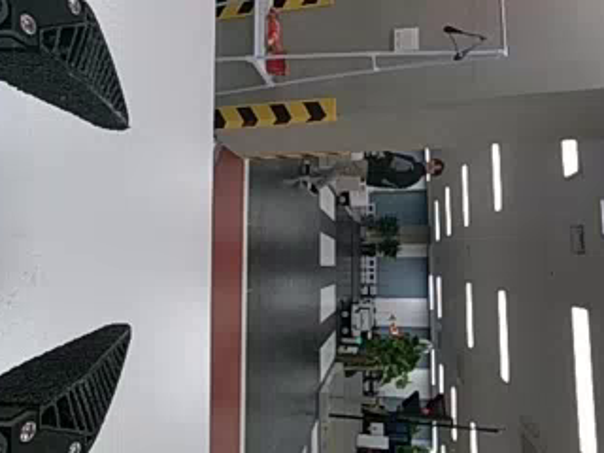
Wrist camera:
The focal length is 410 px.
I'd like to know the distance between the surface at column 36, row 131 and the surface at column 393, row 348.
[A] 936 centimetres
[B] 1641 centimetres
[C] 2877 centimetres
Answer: [A] 936 centimetres
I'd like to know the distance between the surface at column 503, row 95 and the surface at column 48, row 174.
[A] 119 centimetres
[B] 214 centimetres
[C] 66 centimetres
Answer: [B] 214 centimetres
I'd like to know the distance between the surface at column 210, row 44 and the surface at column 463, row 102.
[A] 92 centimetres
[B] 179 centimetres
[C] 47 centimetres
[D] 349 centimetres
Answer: [B] 179 centimetres
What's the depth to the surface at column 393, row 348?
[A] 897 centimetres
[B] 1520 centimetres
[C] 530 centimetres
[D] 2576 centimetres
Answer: [A] 897 centimetres
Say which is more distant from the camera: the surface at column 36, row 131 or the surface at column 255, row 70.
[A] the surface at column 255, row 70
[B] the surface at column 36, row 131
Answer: [A] the surface at column 255, row 70
